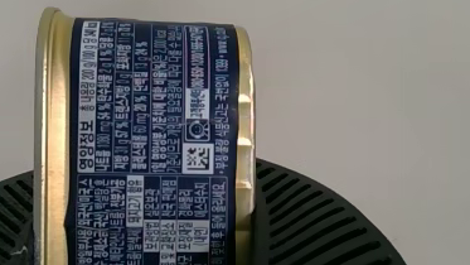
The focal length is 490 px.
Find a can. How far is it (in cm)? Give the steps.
Position in the image: (144, 138)
Edge pixels: (34, 206), (252, 208)
Span in the image = sqrt((252 - 34)^2 + (208 - 206)^2) = 218 px
Actual span: about 4.7 cm
Distance from the camera = focal length * actual span / span in the image = 490 * 4.7 / 218 = 10.6 cm
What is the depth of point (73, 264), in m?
0.104
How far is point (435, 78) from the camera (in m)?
0.364
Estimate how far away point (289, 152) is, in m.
0.350
